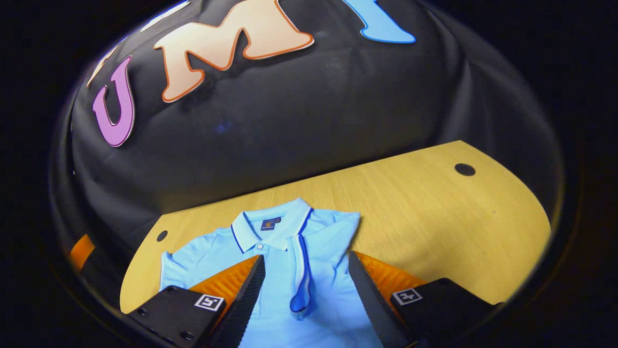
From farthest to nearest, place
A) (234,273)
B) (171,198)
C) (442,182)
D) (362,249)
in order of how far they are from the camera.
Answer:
(171,198) > (442,182) > (362,249) > (234,273)

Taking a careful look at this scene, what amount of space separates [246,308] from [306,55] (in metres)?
0.407

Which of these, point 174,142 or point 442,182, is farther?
point 174,142

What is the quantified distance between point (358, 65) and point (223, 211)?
1.627 feet

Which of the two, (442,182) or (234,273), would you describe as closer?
(234,273)

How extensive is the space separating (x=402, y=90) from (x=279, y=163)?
0.358 m

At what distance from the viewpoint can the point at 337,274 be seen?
17.6cm

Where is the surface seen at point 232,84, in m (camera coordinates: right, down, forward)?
(-0.149, -0.203, 0.269)

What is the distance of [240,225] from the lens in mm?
303

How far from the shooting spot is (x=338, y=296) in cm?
14.7

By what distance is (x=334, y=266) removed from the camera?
0.186 meters

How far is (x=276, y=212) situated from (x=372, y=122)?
1.002 feet

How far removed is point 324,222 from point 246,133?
253 mm

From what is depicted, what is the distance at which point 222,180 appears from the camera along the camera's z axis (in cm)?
38.8

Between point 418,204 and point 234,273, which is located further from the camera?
point 418,204

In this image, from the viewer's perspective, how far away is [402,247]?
19.1 centimetres

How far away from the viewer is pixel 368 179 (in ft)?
1.157

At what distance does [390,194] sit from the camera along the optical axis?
0.295 metres

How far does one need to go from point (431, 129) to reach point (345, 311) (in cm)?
52.8

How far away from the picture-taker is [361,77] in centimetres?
29.5

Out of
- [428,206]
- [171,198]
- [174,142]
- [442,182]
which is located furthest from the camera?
[171,198]

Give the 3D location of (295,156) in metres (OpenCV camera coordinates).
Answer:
(-0.030, -0.044, 0.379)

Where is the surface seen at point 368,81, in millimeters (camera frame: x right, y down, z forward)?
(127, -228, 300)
